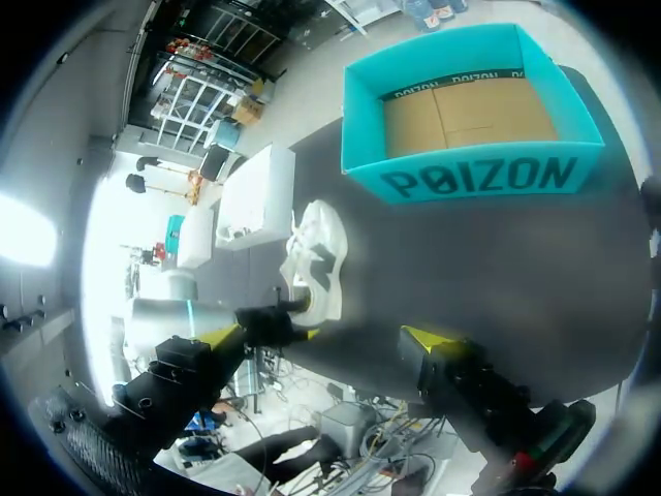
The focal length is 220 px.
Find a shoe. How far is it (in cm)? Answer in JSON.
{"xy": [317, 245], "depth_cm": 46.5}
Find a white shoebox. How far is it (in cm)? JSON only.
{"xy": [272, 198], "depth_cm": 59.1}
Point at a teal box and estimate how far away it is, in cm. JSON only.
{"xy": [488, 175], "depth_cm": 22.6}
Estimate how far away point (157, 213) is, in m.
3.472
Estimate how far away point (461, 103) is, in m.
0.312
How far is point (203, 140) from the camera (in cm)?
397.4
